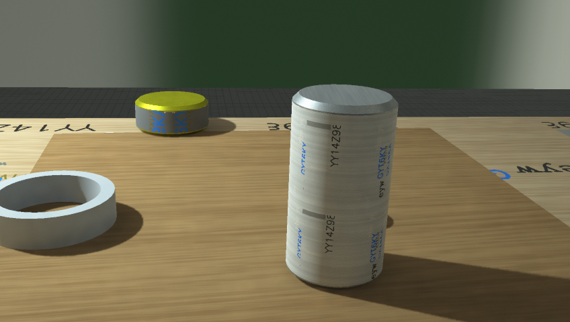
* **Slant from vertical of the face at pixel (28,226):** 0°
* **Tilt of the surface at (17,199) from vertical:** 0°
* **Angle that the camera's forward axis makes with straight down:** 71°
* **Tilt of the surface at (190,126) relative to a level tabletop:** 90°
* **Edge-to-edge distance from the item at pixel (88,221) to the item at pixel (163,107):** 18.4 centimeters
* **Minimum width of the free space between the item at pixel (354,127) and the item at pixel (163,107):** 29.6 centimeters
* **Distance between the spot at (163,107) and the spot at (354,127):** 37.6 centimeters
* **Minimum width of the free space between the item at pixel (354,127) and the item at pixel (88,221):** 14.1 centimeters
